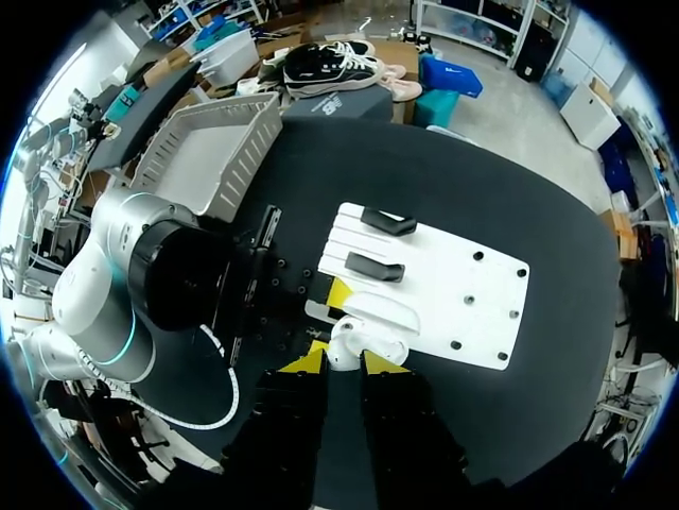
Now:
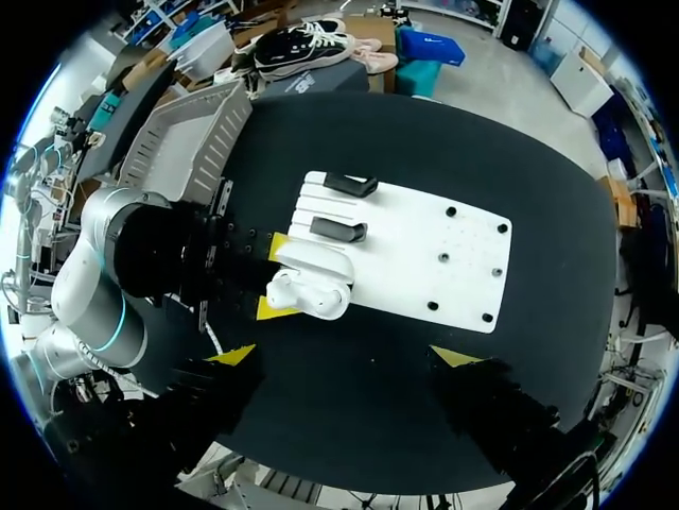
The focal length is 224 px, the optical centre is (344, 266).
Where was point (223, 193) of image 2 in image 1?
[270, 223]
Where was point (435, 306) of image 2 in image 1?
[458, 345]
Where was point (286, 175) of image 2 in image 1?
[317, 203]
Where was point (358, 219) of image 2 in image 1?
[392, 258]
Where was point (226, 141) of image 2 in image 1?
[255, 157]
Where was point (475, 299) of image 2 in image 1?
[494, 339]
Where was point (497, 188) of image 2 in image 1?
[518, 233]
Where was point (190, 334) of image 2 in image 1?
[199, 354]
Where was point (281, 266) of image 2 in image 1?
[345, 314]
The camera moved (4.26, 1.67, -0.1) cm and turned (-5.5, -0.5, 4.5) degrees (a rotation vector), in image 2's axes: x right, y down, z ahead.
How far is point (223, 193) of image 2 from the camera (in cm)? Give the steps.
In image 1: (270, 223)
Lens distortion: too large to triangulate
Depth by eye ≈ 16.1 cm
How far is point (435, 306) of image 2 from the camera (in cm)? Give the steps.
In image 1: (458, 345)
Lens distortion: too large to triangulate
Depth by eye ≈ 25.0 cm
